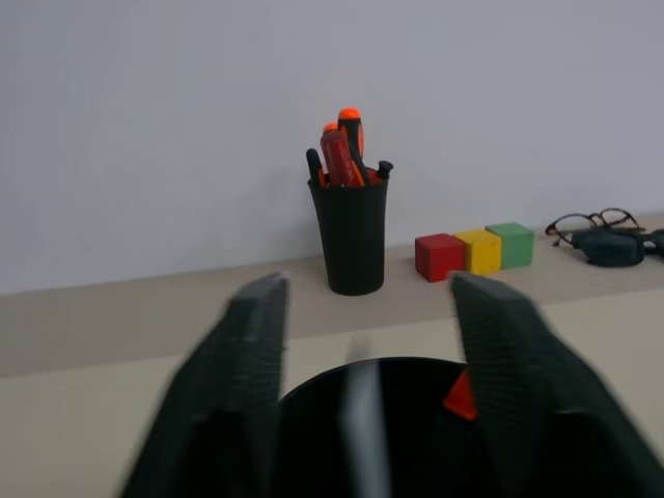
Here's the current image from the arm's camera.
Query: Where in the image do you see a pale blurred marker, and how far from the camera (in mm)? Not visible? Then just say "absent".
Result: (363, 430), 144 millimetres
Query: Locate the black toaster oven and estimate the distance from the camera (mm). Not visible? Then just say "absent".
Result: absent
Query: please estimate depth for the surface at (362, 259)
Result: Around 436 millimetres.
